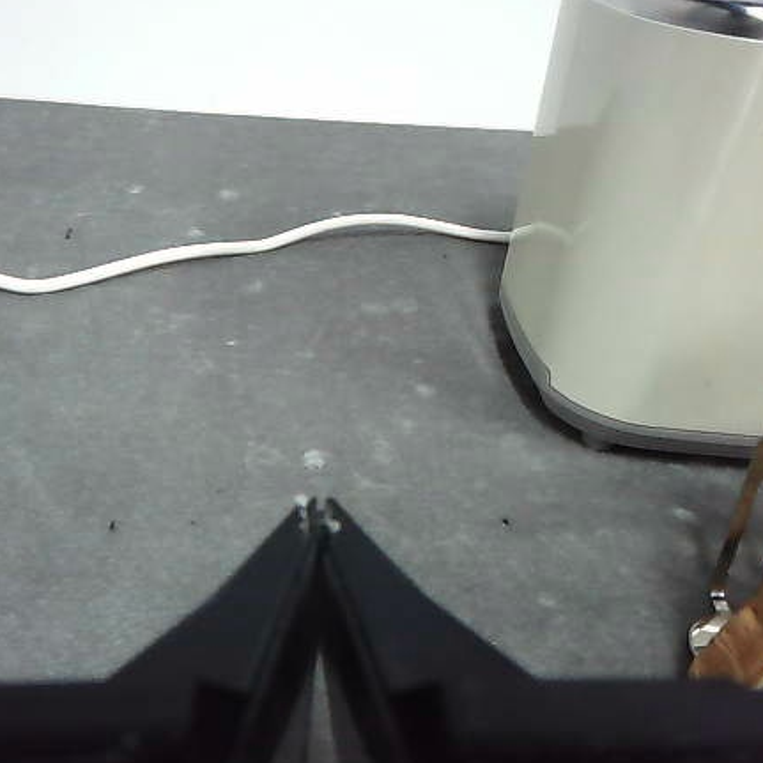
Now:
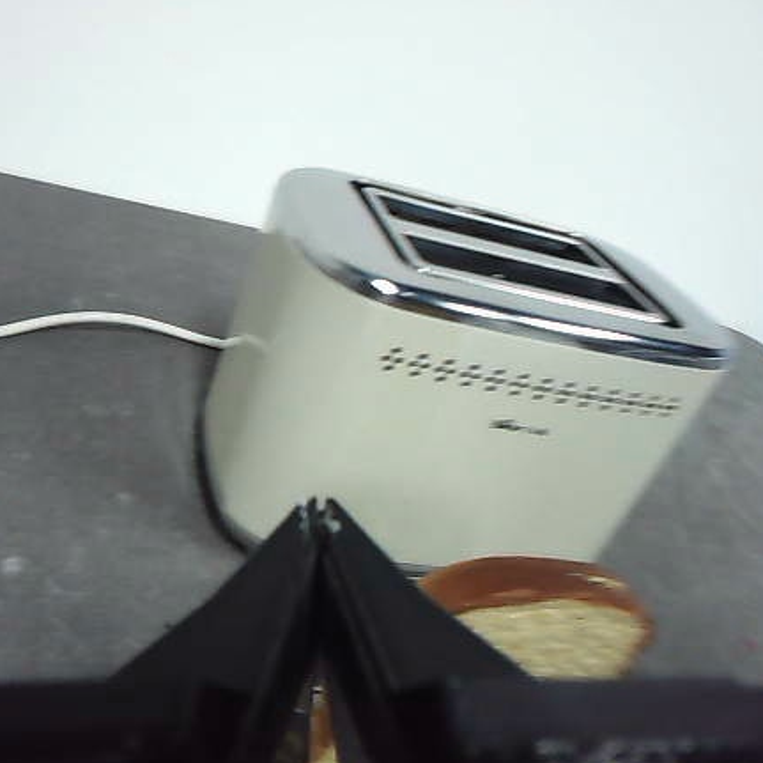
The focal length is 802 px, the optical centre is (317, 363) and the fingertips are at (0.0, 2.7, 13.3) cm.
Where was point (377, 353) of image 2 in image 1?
out of view
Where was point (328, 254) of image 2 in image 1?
out of view
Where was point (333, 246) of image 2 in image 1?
out of view
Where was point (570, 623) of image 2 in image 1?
out of view
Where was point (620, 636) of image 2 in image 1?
out of view
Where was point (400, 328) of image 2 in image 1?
out of view
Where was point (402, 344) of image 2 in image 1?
out of view
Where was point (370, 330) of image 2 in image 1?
[755, 83]
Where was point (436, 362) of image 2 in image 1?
out of view
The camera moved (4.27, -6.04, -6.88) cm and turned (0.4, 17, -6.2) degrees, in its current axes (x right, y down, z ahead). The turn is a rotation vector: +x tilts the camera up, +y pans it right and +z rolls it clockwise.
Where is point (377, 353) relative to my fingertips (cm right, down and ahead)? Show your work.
Same point in image 1: out of view, so can't triangulate
Depth ≈ 35.8 cm
Right of the camera = (x - centre x) × depth / focal length = (377 - 317) × 35.8 / 802 = 2.7 cm
Down from the camera = (y - centre y) × depth / focal length = (353 - 363) × 35.8 / 802 = -0.4 cm
Offset = (right, down, depth) - fingertips = (2.7, -0.4, 35.8) - (0.0, 2.7, 13.3) = (2.7, -3.1, 22.5) cm
Between the fingers? no
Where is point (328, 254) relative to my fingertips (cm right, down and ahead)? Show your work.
Same point in image 1: out of view, so can't triangulate
Depth ≈ 35.5 cm
Right of the camera = (x - centre x) × depth / focal length = (328 - 317) × 35.5 / 802 = 0.5 cm
Down from the camera = (y - centre y) × depth / focal length = (254 - 363) × 35.5 / 802 = -4.8 cm
Offset = (right, down, depth) - fingertips = (0.5, -4.8, 35.5) - (0.0, 2.7, 13.3) = (0.5, -7.5, 22.2) cm
Between the fingers? no
